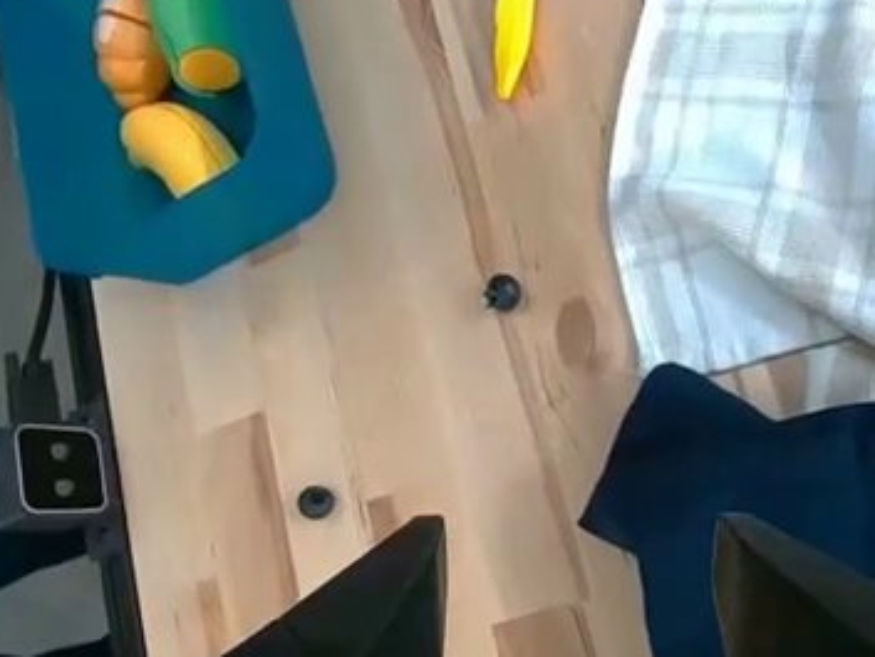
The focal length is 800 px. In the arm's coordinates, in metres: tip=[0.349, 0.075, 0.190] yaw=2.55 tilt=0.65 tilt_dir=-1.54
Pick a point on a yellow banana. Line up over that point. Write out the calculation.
Yellow banana: at (177, 145)
Where the gripper would land: (767, 541)
Gap right in the image ≈ -0.250 m
Gap up in the image ≈ 0.182 m
Image right, in the arm's axes = (cos(yaw), sin(yaw)) = (cos(2.55), sin(2.55)) = (-0.830, 0.558)
Image up, in the arm's axes = (-sin(yaw), cos(yaw)) = (-0.558, -0.830)
Move = gap right × image right + gap up × image up = -0.250 × (-0.830, 0.558) + 0.182 × (-0.558, -0.830) = (0.106, -0.291) m
Goal = tip + move = (0.349, 0.075) + (0.106, -0.291) = (0.455, -0.216) m
Distance to move = √(0.106² + (-0.291)²) = 0.310 m
Lined up to begin with (within 0.02 m)? 0.310 ≥ 0.02, so no
